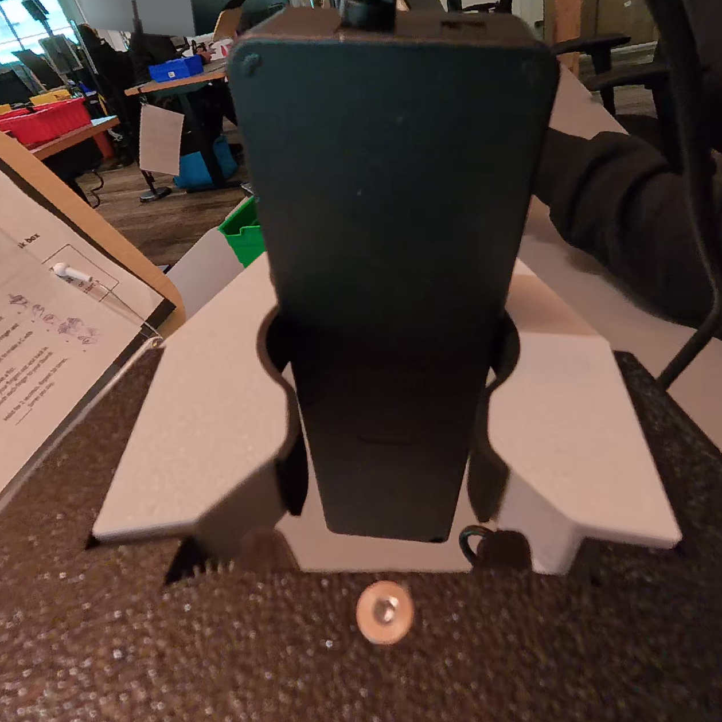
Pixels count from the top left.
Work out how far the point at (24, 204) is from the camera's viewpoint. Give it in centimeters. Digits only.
35.4
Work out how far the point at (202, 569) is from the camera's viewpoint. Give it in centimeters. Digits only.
7.0
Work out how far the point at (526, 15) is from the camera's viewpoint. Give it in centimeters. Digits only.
414.8
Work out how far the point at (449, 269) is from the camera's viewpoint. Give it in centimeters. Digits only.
8.6
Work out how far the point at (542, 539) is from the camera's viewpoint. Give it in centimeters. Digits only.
6.9
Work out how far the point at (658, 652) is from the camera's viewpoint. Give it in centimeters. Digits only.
5.0
